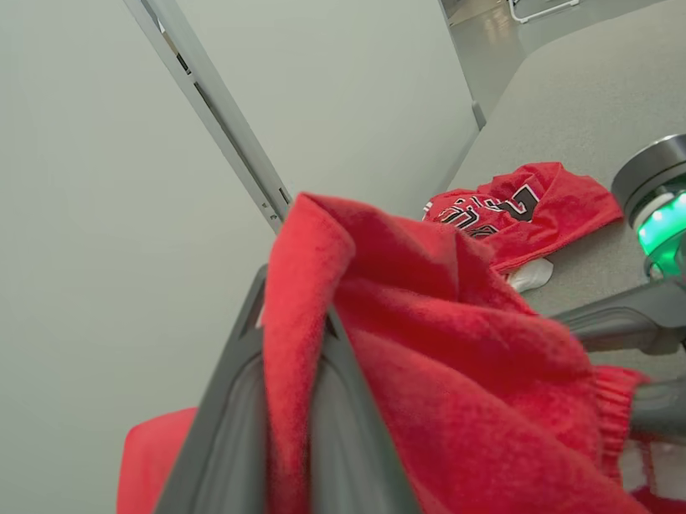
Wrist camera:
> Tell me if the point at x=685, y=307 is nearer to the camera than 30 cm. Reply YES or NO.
YES
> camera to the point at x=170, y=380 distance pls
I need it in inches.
Around 24.9 in.
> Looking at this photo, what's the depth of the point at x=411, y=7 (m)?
The camera is 1.222 m from the point at x=411, y=7.
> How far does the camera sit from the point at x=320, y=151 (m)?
Roughly 0.925 m from the viewpoint.
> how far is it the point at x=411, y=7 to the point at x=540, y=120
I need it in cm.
It's about 61.9 cm.
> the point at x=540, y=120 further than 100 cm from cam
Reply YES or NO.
NO
